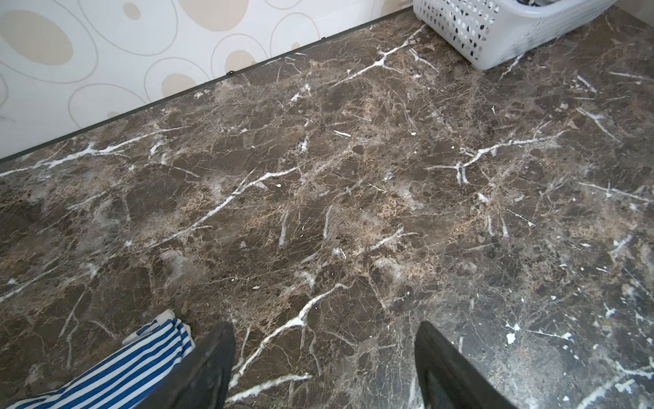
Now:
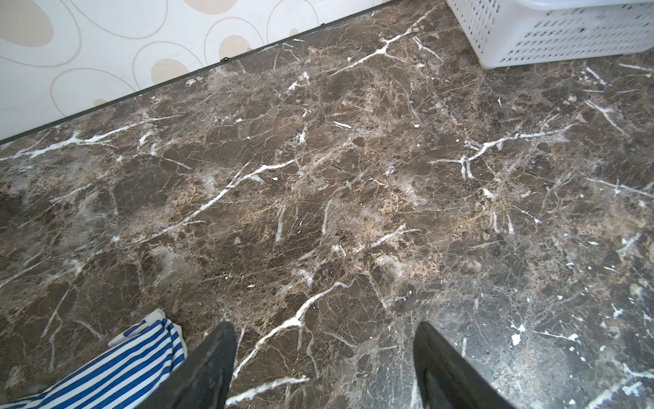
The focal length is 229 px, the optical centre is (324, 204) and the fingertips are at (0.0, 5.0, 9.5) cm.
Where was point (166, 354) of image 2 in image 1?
[176, 352]
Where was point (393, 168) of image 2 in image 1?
[391, 175]
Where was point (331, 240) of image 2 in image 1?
[332, 244]
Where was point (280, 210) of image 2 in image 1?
[283, 215]
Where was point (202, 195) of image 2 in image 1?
[210, 201]
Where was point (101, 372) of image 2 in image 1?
[115, 369]
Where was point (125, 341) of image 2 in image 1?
[138, 339]
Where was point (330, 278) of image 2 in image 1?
[331, 280]
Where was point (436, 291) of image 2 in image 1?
[433, 292]
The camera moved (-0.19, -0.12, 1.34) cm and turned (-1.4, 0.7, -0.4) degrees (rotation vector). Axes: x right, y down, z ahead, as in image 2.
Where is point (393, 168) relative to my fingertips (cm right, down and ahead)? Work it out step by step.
In image 1: (391, 175)
Lens distortion: small
Without the rotation = (391, 175) rotated by (1.4, -0.7, 0.4) degrees = (388, 170)
Disparity in x = 388 - 393 = -5 px, too small to triangulate
Depth: about 29.3 cm
Right of the camera: about 8.9 cm
Down from the camera: about -4.2 cm
From the fingertips = (right, down, depth) - fingertips = (8.9, -4.2, 29.3) - (0.0, 5.0, 9.5) = (8.9, -9.2, 19.8) cm
Between the fingers? no
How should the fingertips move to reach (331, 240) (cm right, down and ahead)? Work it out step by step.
In image 1: (332, 244)
Lens distortion: small
Without the rotation = (332, 244) rotated by (1.4, -0.7, 0.4) degrees = (329, 238)
Disparity in x = 329 - 331 = -2 px, too small to triangulate
Depth: about 25.8 cm
Right of the camera: about 0.8 cm
Down from the camera: about 3.9 cm
From the fingertips = (right, down, depth) - fingertips = (0.8, 3.9, 25.8) - (0.0, 5.0, 9.5) = (0.8, -1.1, 16.3) cm
Between the fingers? no
